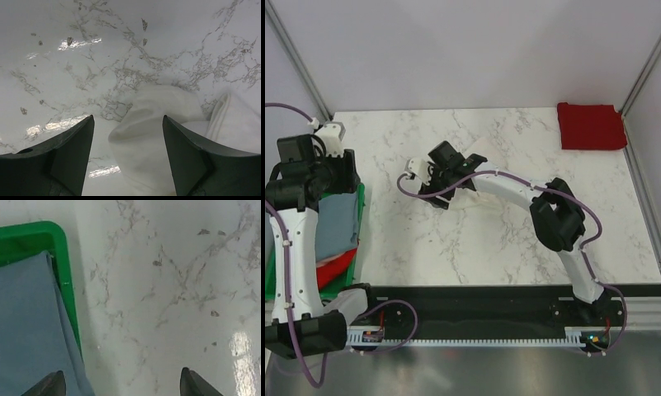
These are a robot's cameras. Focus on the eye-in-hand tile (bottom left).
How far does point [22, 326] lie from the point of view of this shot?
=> approx. 32.7 cm
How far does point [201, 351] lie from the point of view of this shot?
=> approx. 41.3 cm
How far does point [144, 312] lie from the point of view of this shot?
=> approx. 41.4 cm
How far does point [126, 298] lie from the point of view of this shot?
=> approx. 41.5 cm
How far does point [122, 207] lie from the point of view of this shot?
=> approx. 42.1 cm
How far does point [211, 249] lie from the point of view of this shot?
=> approx. 42.1 cm
